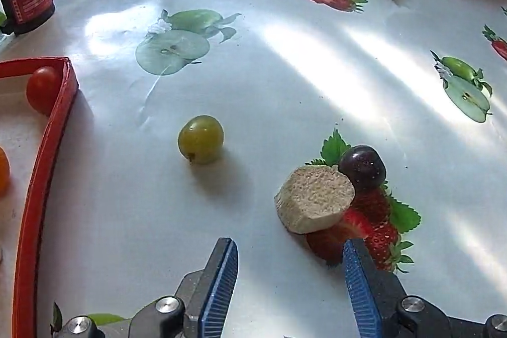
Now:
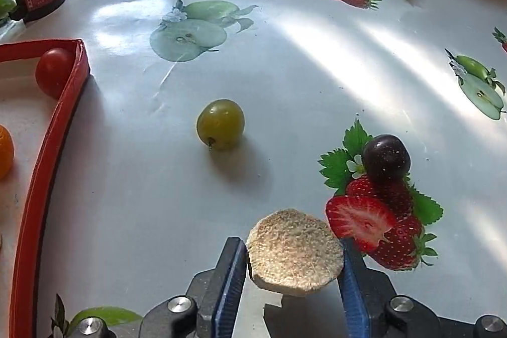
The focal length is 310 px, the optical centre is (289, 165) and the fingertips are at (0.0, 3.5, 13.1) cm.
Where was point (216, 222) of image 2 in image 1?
[198, 233]
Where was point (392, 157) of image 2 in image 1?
[366, 169]
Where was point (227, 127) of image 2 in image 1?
[206, 143]
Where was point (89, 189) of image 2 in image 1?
[81, 203]
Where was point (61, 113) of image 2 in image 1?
[52, 131]
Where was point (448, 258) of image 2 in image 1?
[425, 265]
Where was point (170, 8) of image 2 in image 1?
[155, 18]
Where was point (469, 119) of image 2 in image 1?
[452, 124]
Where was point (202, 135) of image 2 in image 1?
[183, 151]
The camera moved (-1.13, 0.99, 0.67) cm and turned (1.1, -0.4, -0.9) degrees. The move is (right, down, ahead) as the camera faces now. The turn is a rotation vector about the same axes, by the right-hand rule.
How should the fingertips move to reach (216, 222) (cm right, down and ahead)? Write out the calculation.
Same point in image 1: (198, 233)
Lens distortion: too large to triangulate
Estimated depth ≈ 14.9 cm
Right of the camera = (x - centre x) * depth / focal length = (216 - 289) * 14.9 / 310 = -3.5 cm
Down from the camera = (y - centre y) * depth / focal length = (222 - 165) * 14.9 / 310 = 2.7 cm
Offset = (right, down, depth) - fingertips = (-3.5, 2.7, 14.9) - (0.0, 3.5, 13.1) = (-3.5, -0.8, 1.8) cm
Is that point where the fingertips would close? no
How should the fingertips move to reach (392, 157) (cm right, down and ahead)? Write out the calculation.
Same point in image 1: (366, 169)
Lens distortion: too large to triangulate
Estimated depth ≈ 16.1 cm
Right of the camera ≈ 5.5 cm
Down from the camera ≈ -0.4 cm
Offset = (right, down, depth) - fingertips = (5.5, -0.4, 16.1) - (0.0, 3.5, 13.1) = (5.5, -3.9, 3.0) cm
Is that point where the fingertips would close? no
